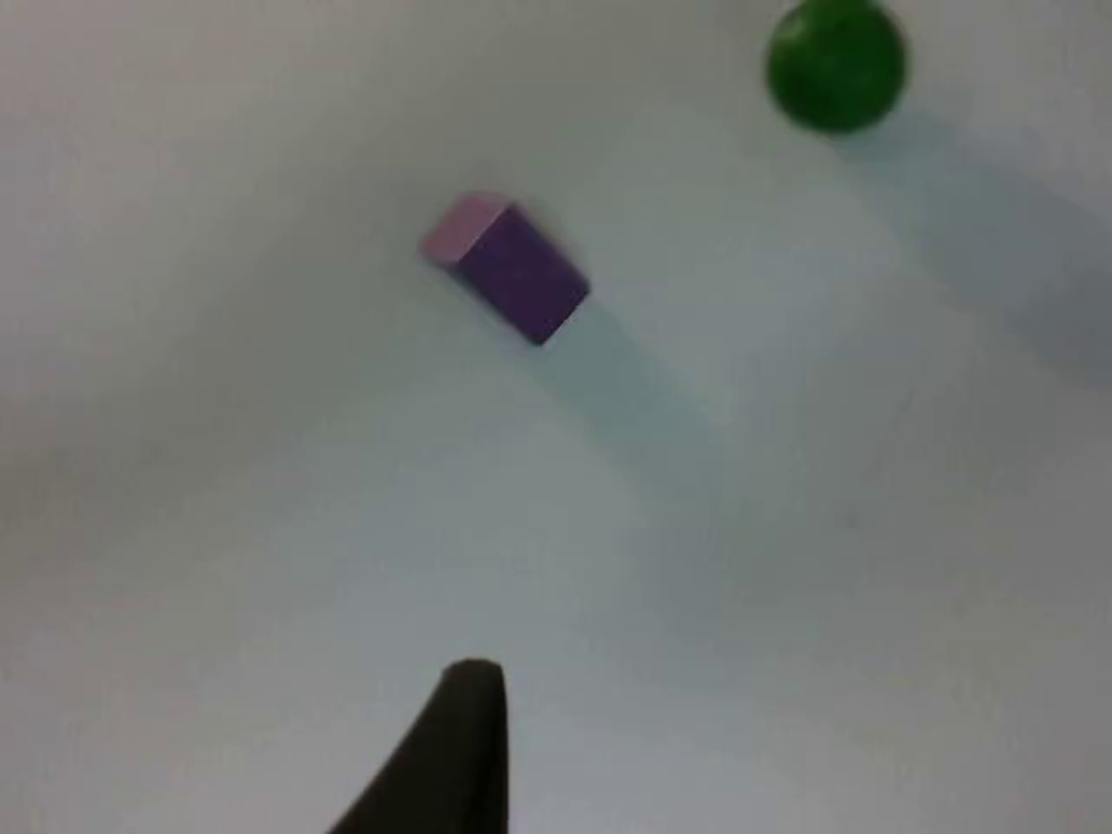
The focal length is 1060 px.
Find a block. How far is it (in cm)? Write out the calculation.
Position in the image: (506, 266)
Endpoints: (480, 298), (537, 228)
Size in the image = sqrt((537 - 480)**2 + (298 - 228)**2) = 90 px
True size ~ 3.3 cm
Distance = focal length * true size / size in the image = 1060 * 3.3 / 90 = 38.9 cm
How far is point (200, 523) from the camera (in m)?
0.370
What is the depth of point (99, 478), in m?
0.380
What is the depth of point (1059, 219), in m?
0.356
